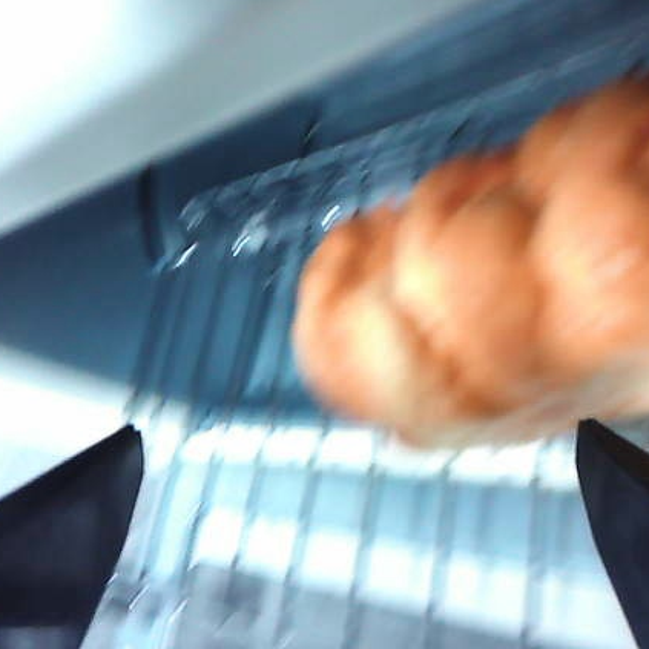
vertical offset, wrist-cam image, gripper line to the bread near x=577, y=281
up 33 mm
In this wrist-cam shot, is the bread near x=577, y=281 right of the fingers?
yes
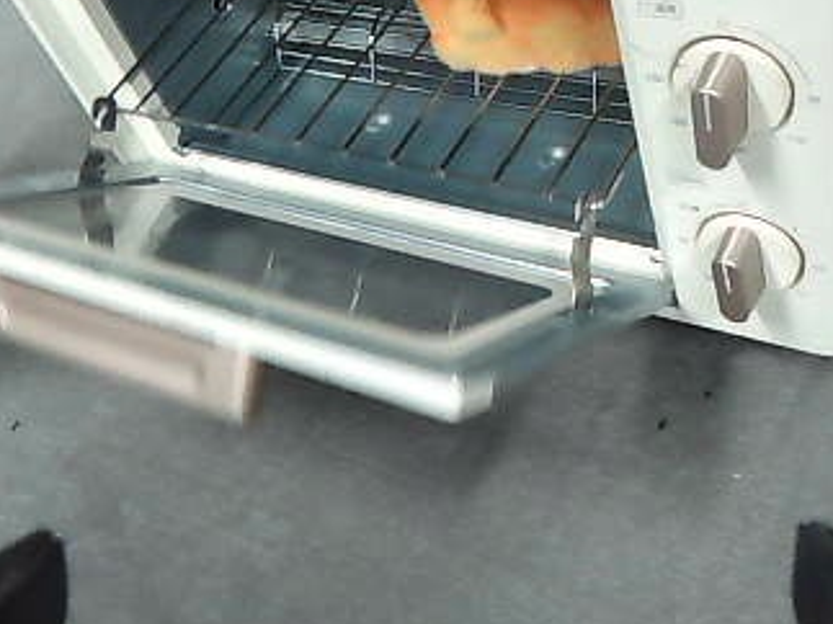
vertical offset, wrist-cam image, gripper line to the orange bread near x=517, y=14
up 14 mm
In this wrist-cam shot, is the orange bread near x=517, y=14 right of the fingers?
yes
